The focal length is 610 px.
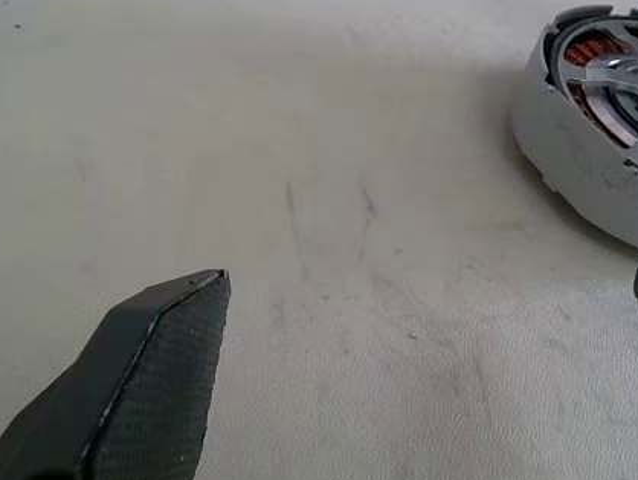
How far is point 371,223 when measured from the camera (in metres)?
0.163

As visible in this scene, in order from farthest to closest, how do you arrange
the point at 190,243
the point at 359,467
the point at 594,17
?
1. the point at 594,17
2. the point at 190,243
3. the point at 359,467

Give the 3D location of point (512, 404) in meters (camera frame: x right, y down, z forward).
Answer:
(0.044, 0.037, 0.134)

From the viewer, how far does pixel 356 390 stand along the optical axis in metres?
0.132

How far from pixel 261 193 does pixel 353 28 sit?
9.3 cm

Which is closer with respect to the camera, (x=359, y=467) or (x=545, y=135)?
(x=359, y=467)

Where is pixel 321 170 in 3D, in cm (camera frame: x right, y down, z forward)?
(0.1, -2.0, 17.4)

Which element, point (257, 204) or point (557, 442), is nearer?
point (557, 442)

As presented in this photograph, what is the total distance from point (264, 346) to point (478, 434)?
0.165ft

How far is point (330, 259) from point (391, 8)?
128 millimetres

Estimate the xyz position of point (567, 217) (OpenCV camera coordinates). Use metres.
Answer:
(0.076, -0.007, 0.179)

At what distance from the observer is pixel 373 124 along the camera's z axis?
0.189 meters

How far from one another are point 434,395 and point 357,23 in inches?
5.83

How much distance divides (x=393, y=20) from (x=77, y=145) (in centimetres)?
12.7

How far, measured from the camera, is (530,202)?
0.180 meters

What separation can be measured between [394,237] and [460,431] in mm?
54

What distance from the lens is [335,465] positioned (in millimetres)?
121

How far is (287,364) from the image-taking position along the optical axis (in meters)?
0.134

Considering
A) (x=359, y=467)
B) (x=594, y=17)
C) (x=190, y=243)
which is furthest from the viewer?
(x=594, y=17)

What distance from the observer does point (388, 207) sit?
0.551ft

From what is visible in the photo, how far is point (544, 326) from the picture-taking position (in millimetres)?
150

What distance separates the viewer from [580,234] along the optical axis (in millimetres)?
175

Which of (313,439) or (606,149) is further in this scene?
(606,149)
